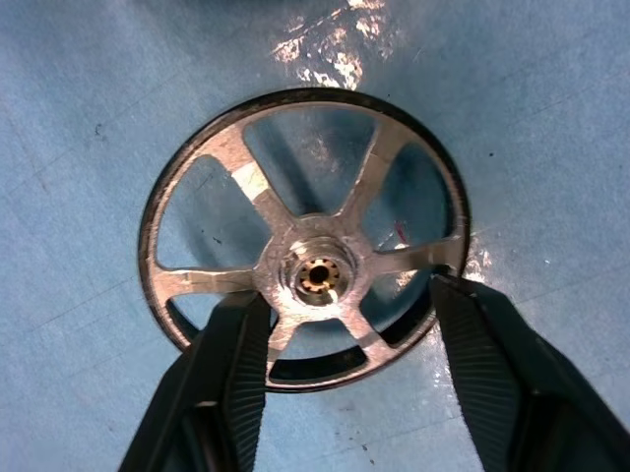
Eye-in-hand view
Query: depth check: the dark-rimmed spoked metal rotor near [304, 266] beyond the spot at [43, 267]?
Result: Nope.
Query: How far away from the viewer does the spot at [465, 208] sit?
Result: Approximately 10.7 centimeters.
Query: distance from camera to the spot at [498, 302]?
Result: That's 8.4 centimeters.
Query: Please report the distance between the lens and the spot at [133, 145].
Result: 12.0 centimeters.
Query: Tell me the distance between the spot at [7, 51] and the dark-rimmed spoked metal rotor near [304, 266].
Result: About 11.1 centimeters.
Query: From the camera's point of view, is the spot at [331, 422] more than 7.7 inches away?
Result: Nope.
